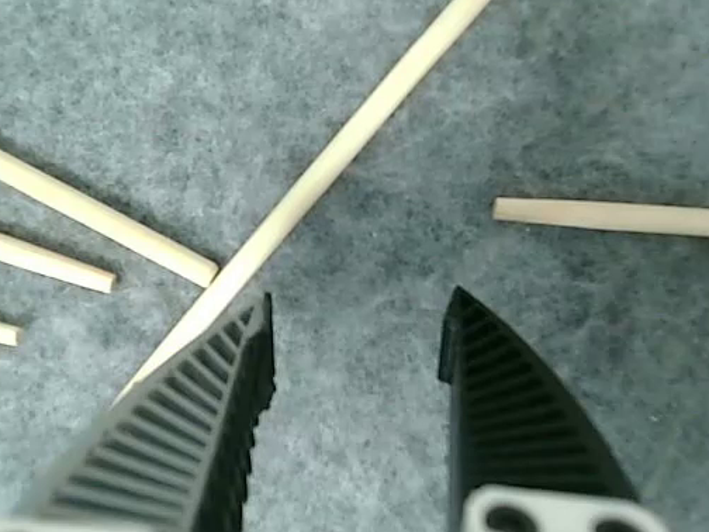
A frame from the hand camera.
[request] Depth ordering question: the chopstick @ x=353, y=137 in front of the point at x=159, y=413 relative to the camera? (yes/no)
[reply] no
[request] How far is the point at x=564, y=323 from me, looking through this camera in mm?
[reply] 139 millimetres
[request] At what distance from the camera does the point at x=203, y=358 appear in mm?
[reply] 105 millimetres
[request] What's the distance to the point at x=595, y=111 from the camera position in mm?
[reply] 130 millimetres
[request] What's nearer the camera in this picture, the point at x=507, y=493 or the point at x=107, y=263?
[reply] the point at x=507, y=493
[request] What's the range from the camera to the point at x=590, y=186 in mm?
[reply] 133 millimetres
